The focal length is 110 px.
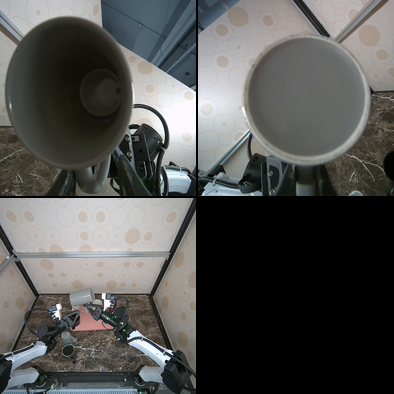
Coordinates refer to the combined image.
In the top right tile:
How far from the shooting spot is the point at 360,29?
0.504m

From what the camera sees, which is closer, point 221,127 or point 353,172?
point 353,172

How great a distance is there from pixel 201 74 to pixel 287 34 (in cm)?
51.0

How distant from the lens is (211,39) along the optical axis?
0.619 m

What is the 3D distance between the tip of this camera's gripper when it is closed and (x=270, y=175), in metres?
0.105

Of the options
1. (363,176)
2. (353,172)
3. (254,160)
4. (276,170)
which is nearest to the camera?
(276,170)

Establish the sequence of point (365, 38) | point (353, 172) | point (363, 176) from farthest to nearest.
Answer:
1. point (365, 38)
2. point (353, 172)
3. point (363, 176)

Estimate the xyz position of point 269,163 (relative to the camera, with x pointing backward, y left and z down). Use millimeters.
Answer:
(-168, 38, 90)

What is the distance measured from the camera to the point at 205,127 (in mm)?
627

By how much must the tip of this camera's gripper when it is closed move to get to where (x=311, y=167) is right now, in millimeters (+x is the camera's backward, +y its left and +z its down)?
(21, -2, -6)

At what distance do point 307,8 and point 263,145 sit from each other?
81.8cm

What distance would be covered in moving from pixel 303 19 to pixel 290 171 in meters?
0.803

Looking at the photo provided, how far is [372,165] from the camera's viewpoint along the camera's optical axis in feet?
1.309

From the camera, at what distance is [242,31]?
640mm

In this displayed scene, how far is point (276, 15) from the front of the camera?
26.15 inches

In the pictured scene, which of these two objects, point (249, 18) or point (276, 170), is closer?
point (276, 170)

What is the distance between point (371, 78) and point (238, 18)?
86.0 centimetres

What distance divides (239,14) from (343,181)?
0.938 m

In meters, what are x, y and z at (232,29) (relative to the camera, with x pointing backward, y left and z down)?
(-0.632, 0.344, -0.350)

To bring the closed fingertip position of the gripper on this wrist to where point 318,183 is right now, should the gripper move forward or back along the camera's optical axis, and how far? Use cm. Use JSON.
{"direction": "back", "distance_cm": 3.4}

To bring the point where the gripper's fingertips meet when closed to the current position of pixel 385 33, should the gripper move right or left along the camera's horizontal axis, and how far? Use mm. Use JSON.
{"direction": "right", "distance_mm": 375}

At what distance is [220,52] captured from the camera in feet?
2.059

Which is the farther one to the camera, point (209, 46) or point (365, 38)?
point (209, 46)

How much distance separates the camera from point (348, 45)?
2.064 ft

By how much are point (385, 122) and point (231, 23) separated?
3.028 ft

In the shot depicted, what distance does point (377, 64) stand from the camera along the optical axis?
561mm

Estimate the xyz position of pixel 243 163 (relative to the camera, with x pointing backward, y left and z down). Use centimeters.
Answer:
(-65.7, 29.4, 34.7)
